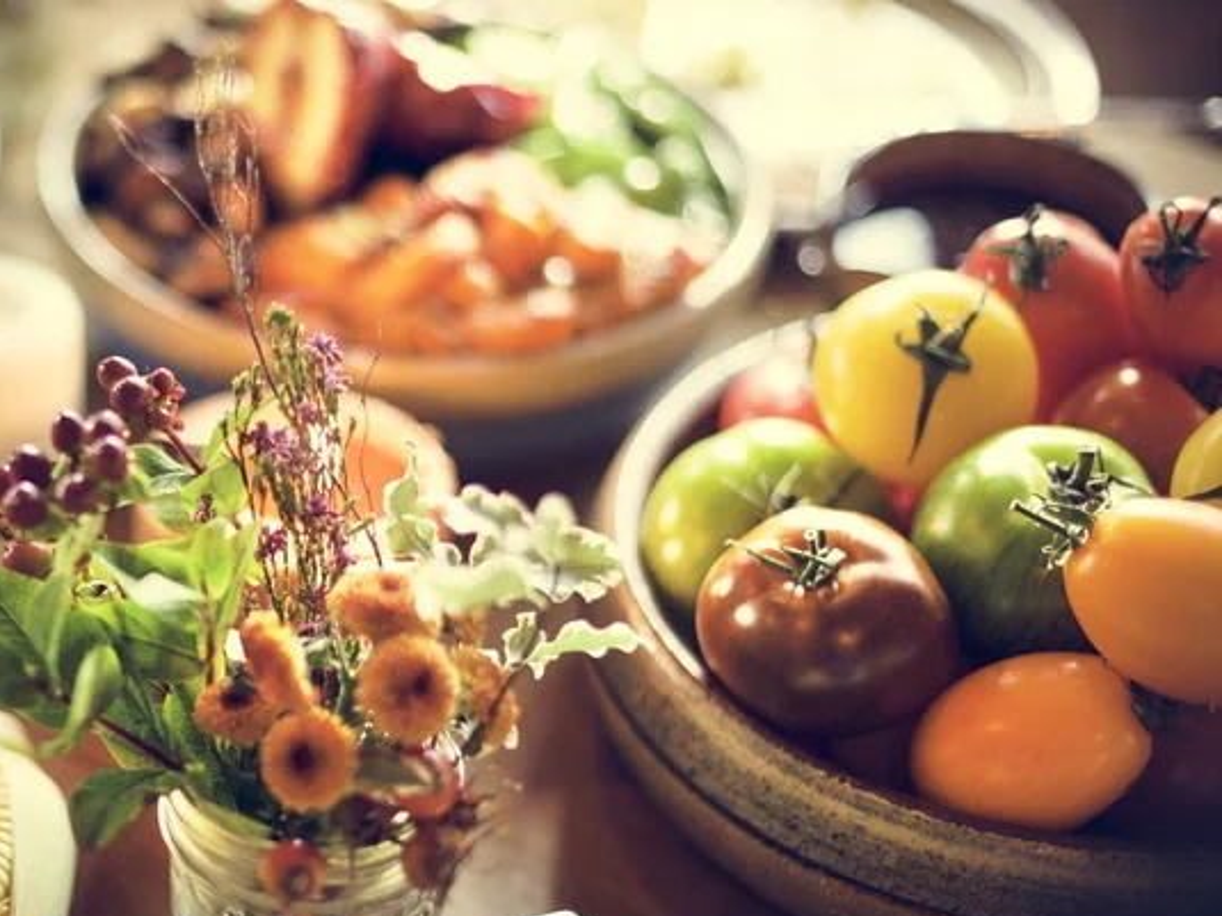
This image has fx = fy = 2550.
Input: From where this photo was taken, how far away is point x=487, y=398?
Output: About 91.8 centimeters.
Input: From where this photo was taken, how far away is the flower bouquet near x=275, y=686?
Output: About 58.4 centimeters.
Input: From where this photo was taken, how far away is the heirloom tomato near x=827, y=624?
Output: About 71.2 centimeters.
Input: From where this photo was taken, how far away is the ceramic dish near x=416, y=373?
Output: About 90.5 centimeters.
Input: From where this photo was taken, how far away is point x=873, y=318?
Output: About 77.6 centimeters.
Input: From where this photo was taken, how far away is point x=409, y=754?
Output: About 59.6 centimeters.
